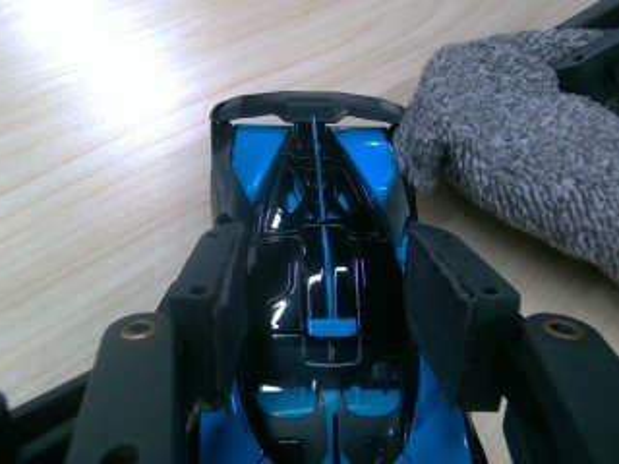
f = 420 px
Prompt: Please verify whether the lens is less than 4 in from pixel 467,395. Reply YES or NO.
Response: YES

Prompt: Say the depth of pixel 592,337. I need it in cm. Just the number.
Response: 6.5

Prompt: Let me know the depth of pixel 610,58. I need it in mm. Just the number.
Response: 162

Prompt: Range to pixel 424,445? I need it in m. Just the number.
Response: 0.082

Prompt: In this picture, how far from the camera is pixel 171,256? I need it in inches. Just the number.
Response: 5.6

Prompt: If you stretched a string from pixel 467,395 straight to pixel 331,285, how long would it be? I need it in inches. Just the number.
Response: 1.3

